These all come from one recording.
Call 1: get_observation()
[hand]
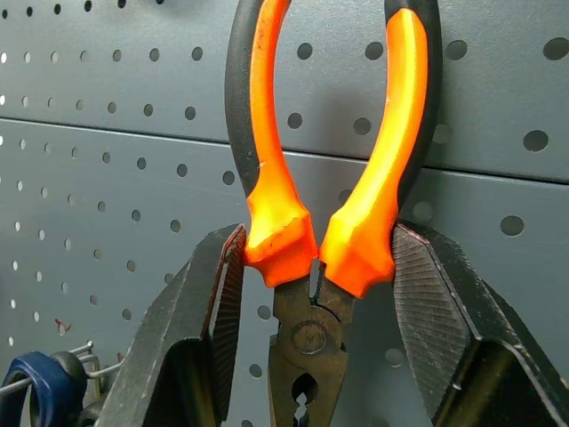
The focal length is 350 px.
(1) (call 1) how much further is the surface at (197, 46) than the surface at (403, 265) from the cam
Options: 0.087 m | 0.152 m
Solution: 0.087 m
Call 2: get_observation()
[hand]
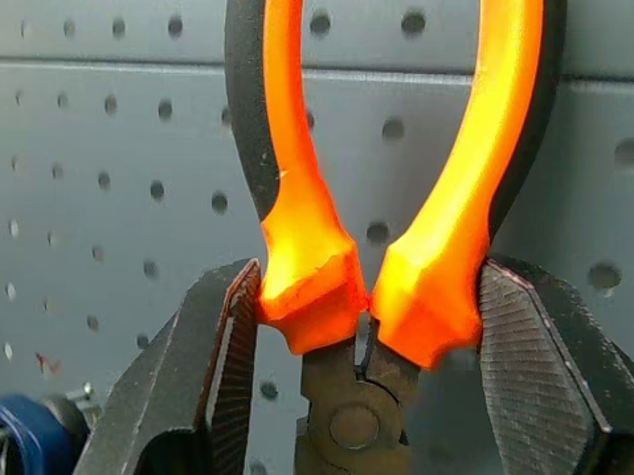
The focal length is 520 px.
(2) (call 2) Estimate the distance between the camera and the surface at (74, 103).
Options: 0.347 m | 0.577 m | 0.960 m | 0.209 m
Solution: 0.209 m
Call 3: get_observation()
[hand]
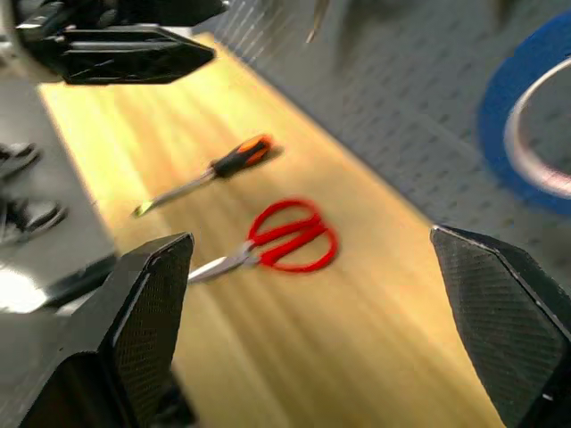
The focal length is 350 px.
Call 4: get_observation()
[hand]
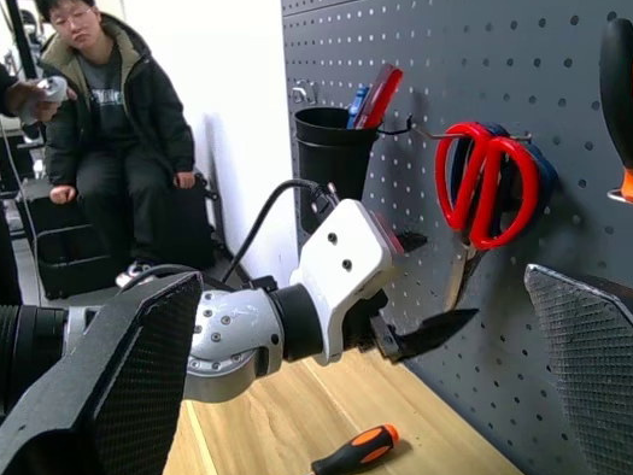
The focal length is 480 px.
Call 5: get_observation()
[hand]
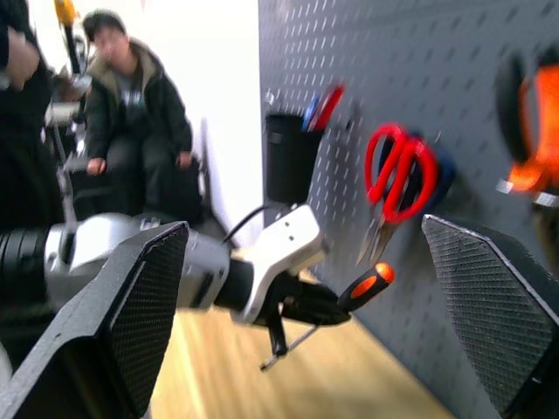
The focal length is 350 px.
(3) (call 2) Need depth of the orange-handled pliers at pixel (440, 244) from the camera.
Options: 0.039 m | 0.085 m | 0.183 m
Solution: 0.085 m
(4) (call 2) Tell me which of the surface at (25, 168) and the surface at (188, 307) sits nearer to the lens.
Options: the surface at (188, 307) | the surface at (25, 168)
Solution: the surface at (188, 307)
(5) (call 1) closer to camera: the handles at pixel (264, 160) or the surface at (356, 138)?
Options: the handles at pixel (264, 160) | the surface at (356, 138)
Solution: the handles at pixel (264, 160)
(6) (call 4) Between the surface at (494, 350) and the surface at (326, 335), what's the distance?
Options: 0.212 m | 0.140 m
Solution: 0.212 m
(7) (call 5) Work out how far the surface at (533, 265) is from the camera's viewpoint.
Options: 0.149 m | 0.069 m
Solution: 0.069 m
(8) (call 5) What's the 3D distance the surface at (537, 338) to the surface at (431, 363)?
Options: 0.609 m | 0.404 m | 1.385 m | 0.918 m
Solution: 0.404 m
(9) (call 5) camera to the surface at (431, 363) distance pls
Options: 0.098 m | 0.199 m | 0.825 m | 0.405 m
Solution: 0.405 m
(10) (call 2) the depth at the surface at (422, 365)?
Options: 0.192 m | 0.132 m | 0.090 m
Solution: 0.090 m
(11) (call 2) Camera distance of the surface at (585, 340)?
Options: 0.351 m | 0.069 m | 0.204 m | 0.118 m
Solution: 0.069 m
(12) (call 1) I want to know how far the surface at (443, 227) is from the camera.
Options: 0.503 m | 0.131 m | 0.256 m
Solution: 0.131 m
